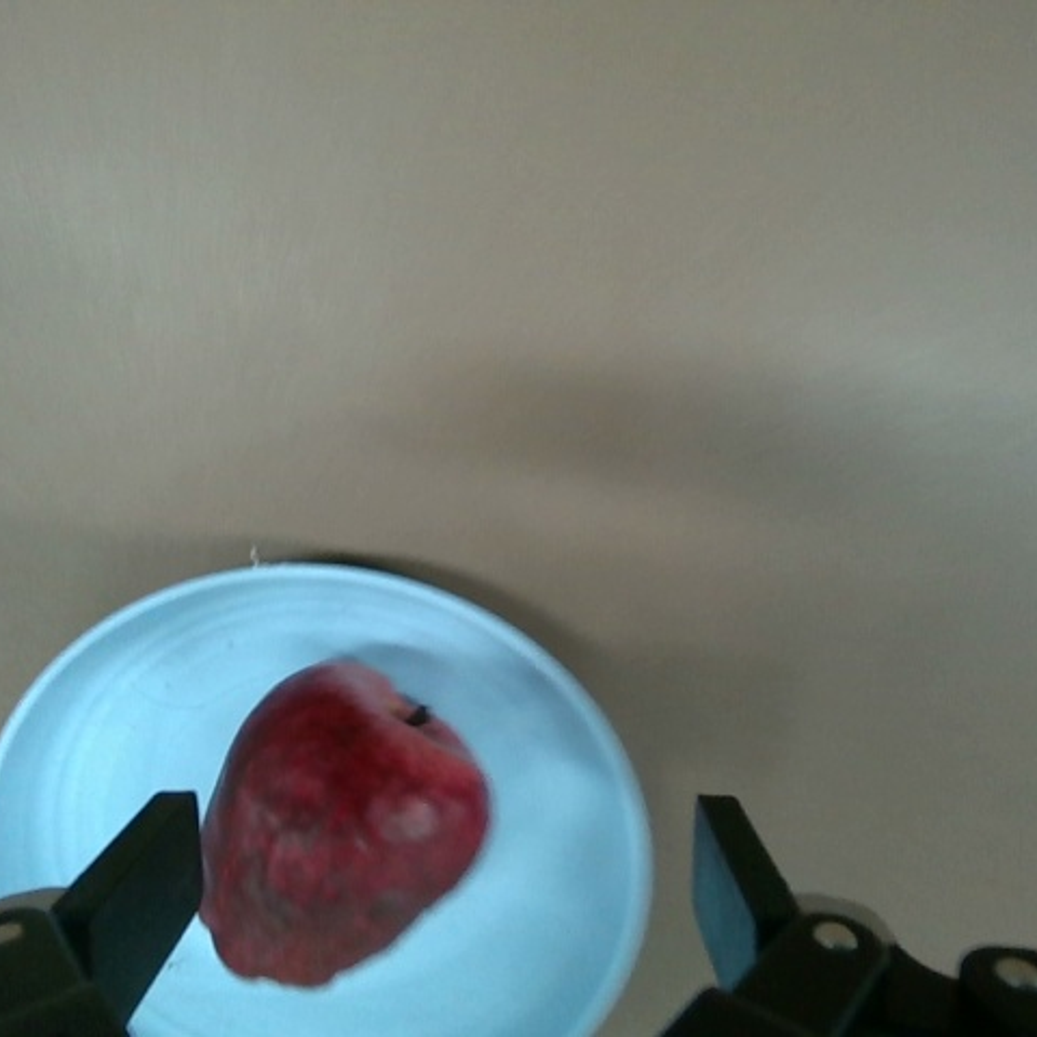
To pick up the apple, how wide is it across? roughly 83 mm
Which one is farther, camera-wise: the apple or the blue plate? the blue plate
